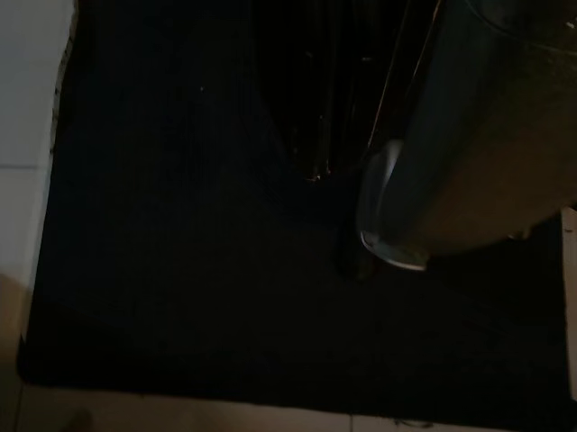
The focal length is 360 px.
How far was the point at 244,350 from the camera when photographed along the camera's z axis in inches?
22.67

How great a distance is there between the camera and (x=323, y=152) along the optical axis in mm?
88

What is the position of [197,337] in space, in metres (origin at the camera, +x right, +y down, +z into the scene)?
(-0.148, 0.188, 0.578)

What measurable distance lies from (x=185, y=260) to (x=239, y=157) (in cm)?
19.3

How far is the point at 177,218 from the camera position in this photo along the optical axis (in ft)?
1.939

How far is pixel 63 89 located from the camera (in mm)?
619

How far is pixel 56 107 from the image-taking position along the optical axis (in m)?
0.625

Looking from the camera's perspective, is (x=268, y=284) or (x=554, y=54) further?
(x=268, y=284)

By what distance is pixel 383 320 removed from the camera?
22.57 inches

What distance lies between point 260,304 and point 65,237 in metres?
0.341

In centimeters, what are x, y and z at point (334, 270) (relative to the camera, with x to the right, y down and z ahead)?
(7.5, 7.9, 58.4)

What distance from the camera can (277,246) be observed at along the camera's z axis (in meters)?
0.586

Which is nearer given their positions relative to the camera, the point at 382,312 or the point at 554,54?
the point at 554,54

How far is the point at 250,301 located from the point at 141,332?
185 millimetres

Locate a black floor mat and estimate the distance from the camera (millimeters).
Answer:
(180, 270), 581 millimeters

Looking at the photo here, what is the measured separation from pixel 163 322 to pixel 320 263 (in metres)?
0.273

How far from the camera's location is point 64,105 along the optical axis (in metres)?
0.614
